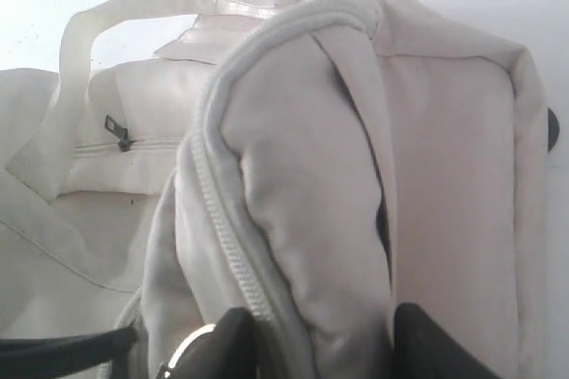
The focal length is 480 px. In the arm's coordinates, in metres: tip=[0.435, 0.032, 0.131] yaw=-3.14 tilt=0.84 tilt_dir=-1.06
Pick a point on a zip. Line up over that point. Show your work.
Zip: pixel (231, 226)
Where the gripper would land: (319, 351)
Offset right in the image: about -0.014 m
Offset up in the image: about 0.029 m
Image right, in the arm's axes = (cos(yaw), sin(yaw)) = (cos(-3.14), sin(-3.14)) = (-1.000, -0.002)
Image up, in the arm's axes = (-sin(yaw), cos(yaw)) = (0.002, -1.000)
Move = offset right * image right + offset up * image up = -0.014 * (-1.000, -0.002) + 0.029 * (0.002, -1.000) = (0.014, -0.029) m
Target = tip + move = (0.435, 0.032) + (0.014, -0.029) = (0.449, 0.003) m
Length of the move = sqrt(0.014^2 + (-0.029)^2) = 0.032 m
Lined up before the move (within 0.02 m)? 0.032 >= 0.02, so no
